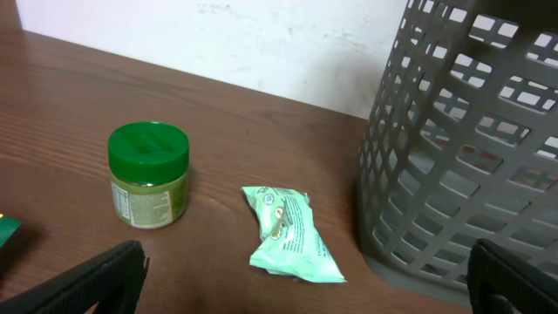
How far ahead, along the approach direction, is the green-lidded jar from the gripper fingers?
12.9 centimeters forward.
